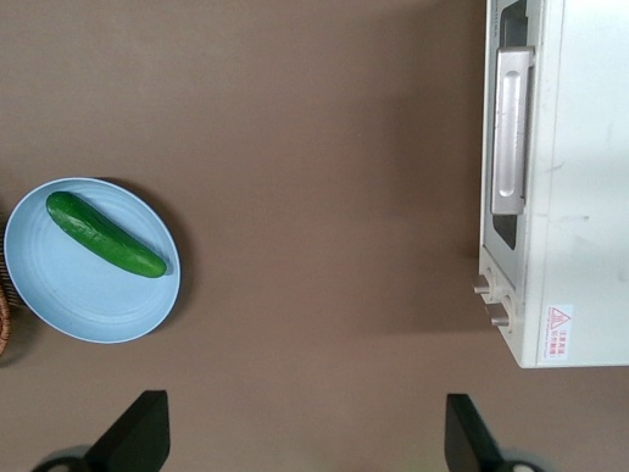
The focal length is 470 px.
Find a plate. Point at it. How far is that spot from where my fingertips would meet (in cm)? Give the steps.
Where the fingertips would meet: pixel (316, 393), depth ~ 15.5 cm
Plate: pixel (94, 301), depth ~ 63.2 cm
Ahead = object depth - fingertip depth = 63.2 - 15.5 = 47.7 cm
Right of the fingertips ~ -33.0 cm
Down from the fingertips ~ 4.1 cm
Distance = sqrt(ahead**2 + right**2 + down**2) = sqrt(47.7**2 + (-33.0)**2 + 4.1**2) = 58.1 cm
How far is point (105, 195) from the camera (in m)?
0.584
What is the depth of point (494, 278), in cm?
50.7
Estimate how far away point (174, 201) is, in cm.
59.5
